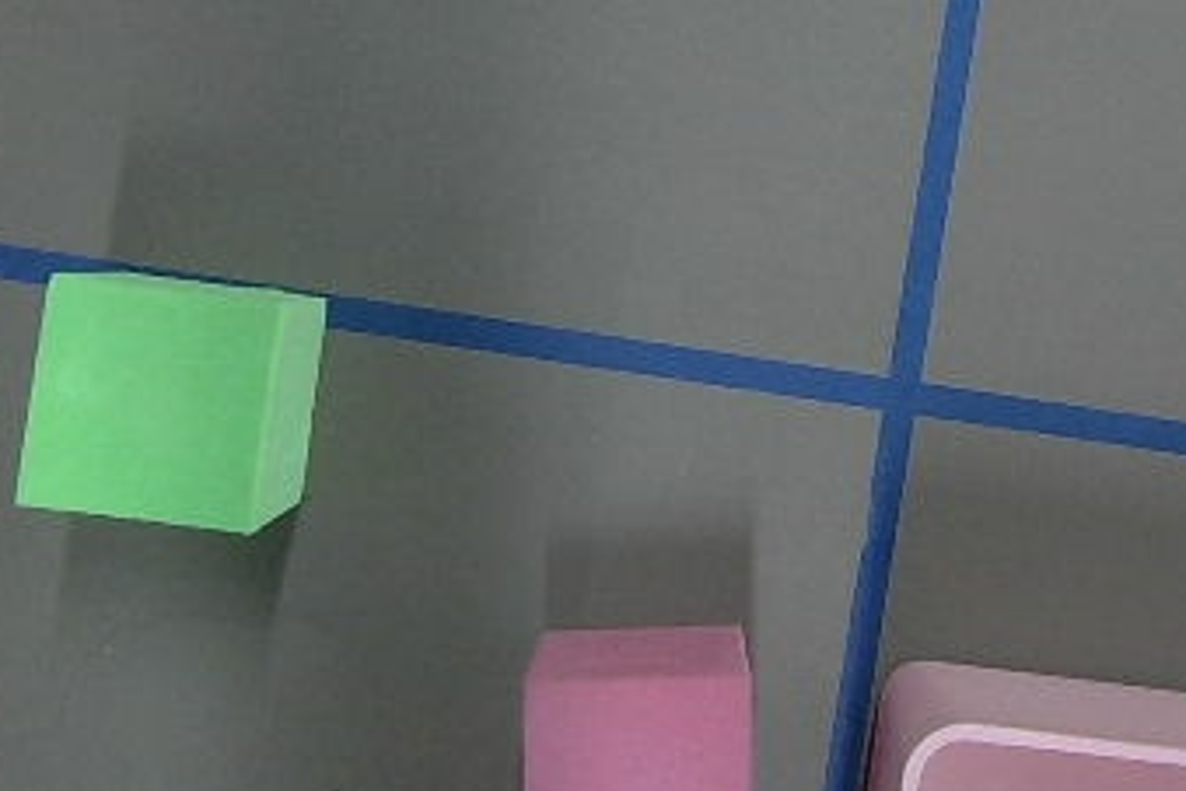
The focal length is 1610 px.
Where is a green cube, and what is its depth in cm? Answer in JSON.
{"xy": [169, 414], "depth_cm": 41.6}
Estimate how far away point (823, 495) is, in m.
0.49
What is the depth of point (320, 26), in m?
0.48
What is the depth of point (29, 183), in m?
0.47
